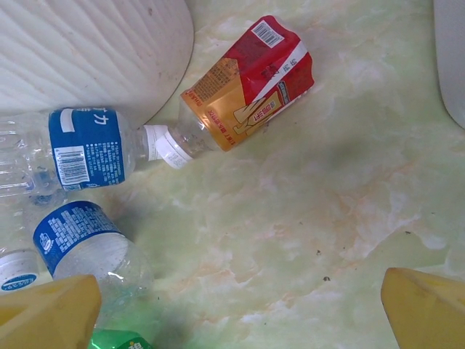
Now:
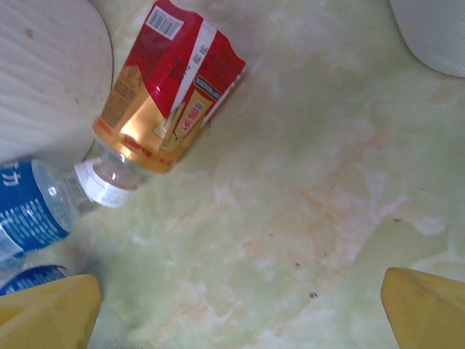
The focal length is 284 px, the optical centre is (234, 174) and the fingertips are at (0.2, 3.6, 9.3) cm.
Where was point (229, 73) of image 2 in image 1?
[301, 86]
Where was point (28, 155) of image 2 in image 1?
[110, 106]
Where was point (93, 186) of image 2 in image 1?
[164, 145]
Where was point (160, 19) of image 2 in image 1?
[264, 30]
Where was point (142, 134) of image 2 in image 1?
[225, 112]
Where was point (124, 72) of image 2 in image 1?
[223, 61]
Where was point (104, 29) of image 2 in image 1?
[192, 25]
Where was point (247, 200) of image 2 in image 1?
[286, 191]
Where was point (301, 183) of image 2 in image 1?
[335, 187]
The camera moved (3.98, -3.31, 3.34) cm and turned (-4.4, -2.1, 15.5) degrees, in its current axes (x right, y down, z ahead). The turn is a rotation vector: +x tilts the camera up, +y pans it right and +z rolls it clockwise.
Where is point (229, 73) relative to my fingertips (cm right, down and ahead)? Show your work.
In image 1: (301, 86)
Lens distortion: small
Without the rotation = (301, 86) rotated by (4.4, 2.1, -15.5) degrees = (284, 44)
Parallax in x = 284 − 229 = 55 px
Pixels from centre = 284 − 234 = 50 px
Depth = (focal length × move right − pixels from centre × move ahead) ÷ parallax = (284 × 3.98 − 50 × 3.34) ÷ 55 = (1130.32 − 167) ÷ 55 = 963.32 ÷ 55 = 17.5 cm
Right of the camera = (x − centre x) × depth ÷ focal length = (229 − 234) × 17.5 ÷ 284 = -0.3 cm
Down from the camera = (y − centre y) × depth ÷ focal length = (73 − 174) × 17.5 ÷ 284 = -6.2 cm
Offset = (right, down, depth) − fingertips = (-0.3, -6.2, 17.5) − (0.2, 3.6, 9.3) = (-0.5, -9.8, 8.2) cm
Between the fingers? no
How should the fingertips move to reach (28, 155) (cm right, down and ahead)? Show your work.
In image 1: (110, 106)
Lens distortion: small
Without the rotation = (110, 106) rotated by (4.4, 2.1, -15.5) degrees = (104, 119)
Parallax in x = 104 − 28 = 76 px
Pixels from centre = 104 − 234 = -130 px
Depth = (focal length × move right − pixels from centre × move ahead) ÷ parallax = (284 × 3.98 − (-130) × 3.34) ÷ 76 = (1130.32 − (-434.2)) ÷ 76 = 1564.52 ÷ 76 = 20.6 cm
Right of the camera ≈ -15.2 cm
Down from the camera ≈ -1.4 cm
Offset = (right, down, depth) − fingertips = (-15.2, -1.4, 20.6) − (0.2, 3.6, 9.3) = (-15.4, -5.0, 11.3) cm
Between the fingers? no
